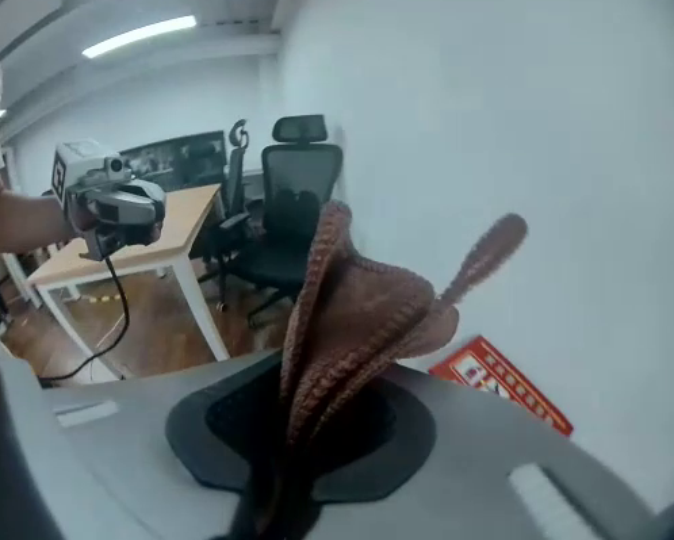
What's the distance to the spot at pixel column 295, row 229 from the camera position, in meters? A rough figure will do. 1.05
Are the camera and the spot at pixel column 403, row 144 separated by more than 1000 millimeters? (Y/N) N
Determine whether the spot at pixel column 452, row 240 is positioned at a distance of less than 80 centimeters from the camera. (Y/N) Y
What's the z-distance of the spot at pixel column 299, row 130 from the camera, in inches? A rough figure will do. 34
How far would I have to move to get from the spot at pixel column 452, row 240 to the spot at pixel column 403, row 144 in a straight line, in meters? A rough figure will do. 0.35
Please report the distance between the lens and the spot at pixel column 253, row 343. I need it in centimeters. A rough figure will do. 94
